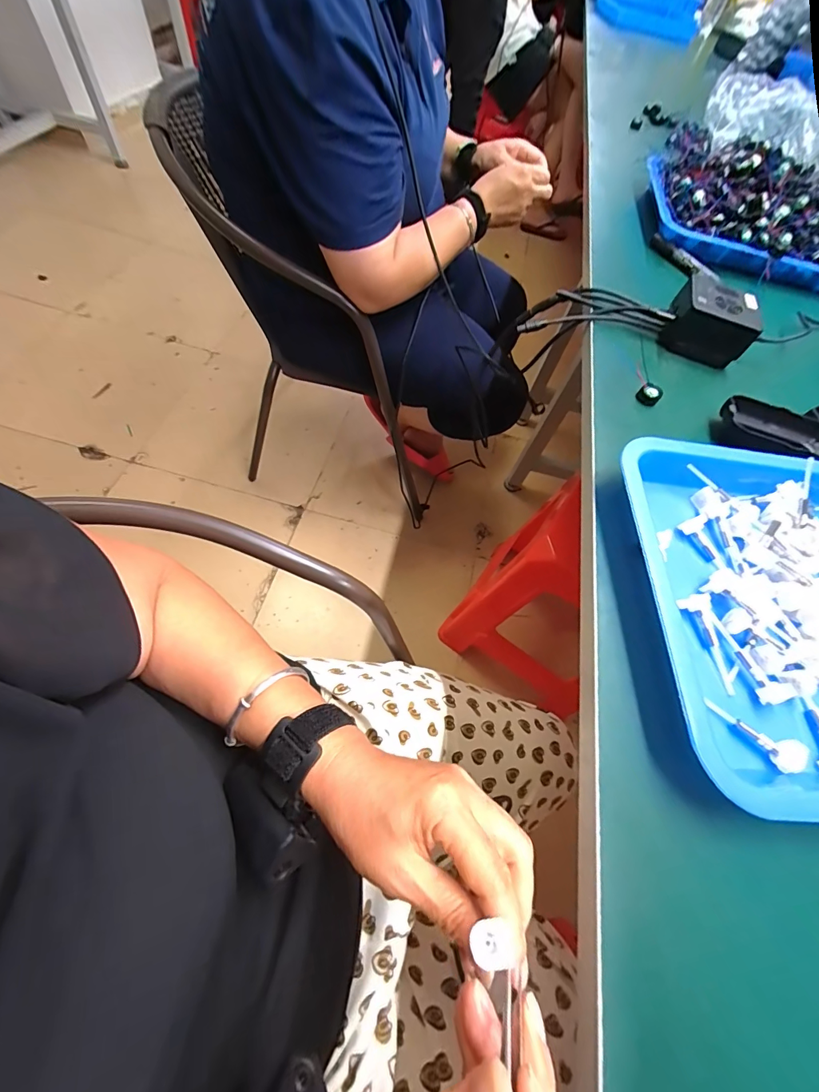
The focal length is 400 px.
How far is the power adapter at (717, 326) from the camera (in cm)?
44.8
